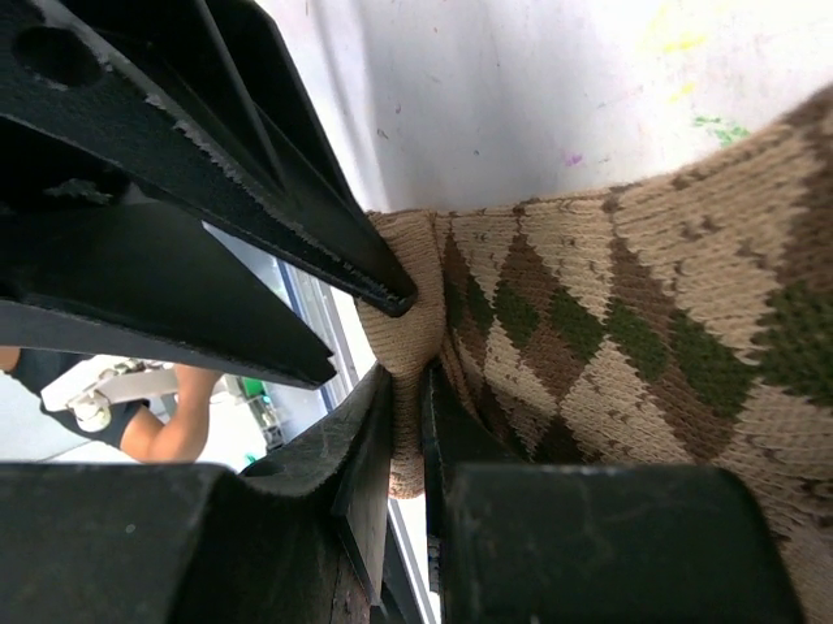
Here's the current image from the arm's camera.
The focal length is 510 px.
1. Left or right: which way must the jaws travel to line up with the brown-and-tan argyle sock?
right
